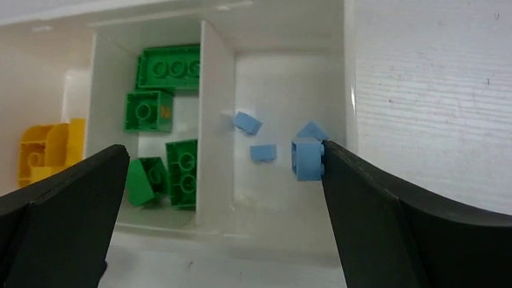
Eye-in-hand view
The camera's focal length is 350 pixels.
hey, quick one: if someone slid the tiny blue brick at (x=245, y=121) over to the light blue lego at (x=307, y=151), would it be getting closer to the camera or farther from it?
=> closer
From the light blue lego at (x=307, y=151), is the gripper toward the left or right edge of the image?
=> left
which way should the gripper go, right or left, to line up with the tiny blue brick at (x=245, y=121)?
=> right
